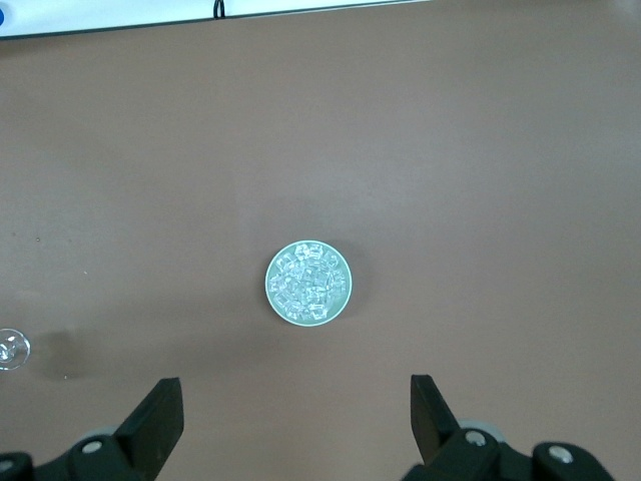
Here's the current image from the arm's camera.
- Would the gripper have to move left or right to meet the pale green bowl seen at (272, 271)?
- Left.
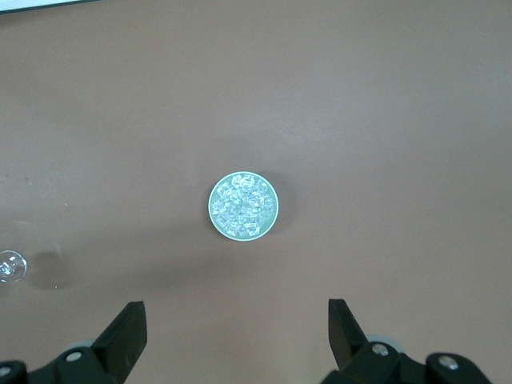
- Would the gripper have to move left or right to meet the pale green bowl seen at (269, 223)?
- Right.
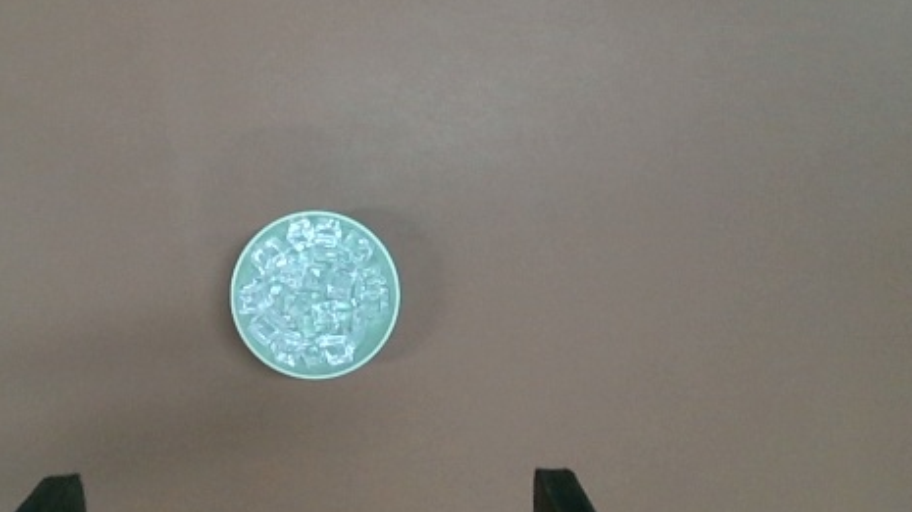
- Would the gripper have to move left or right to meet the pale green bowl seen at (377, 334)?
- Right.
